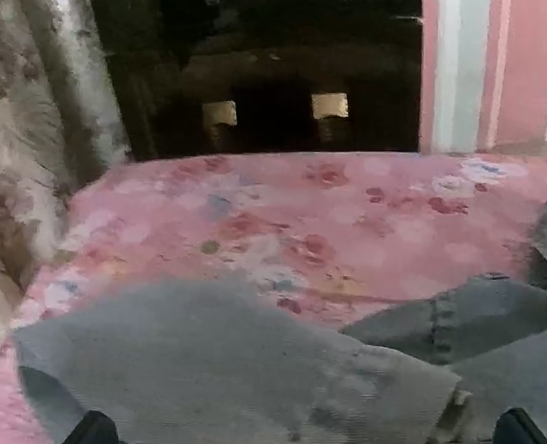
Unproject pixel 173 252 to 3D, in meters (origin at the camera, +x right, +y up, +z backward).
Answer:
(-0.073, -0.021, -0.328)

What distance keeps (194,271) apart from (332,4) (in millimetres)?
304

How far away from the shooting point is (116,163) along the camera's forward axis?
2.731 ft

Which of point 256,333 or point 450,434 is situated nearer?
point 450,434

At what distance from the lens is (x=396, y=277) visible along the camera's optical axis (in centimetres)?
28.0

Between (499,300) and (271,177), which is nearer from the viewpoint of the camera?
(499,300)

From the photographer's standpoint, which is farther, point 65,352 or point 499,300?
point 499,300

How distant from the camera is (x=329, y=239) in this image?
31.8 centimetres

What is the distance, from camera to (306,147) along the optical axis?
0.58m

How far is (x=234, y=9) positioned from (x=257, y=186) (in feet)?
0.66

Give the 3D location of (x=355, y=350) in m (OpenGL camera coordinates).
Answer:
(0.030, -0.046, -0.160)

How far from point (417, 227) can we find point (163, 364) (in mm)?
211

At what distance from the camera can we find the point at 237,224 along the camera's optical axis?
34.4 centimetres

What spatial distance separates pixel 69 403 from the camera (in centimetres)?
17.2

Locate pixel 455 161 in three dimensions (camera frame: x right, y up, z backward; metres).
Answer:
(0.159, 0.057, -0.381)

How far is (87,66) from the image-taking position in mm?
730

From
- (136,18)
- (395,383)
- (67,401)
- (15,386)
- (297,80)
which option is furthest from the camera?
(297,80)

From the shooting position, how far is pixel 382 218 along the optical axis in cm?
32.9

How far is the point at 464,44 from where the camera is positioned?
721mm

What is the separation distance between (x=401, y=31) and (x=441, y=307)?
334mm

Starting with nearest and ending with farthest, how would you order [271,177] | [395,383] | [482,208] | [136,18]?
[395,383] → [482,208] → [271,177] → [136,18]

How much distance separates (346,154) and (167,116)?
0.24 meters

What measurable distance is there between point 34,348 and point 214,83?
0.40m
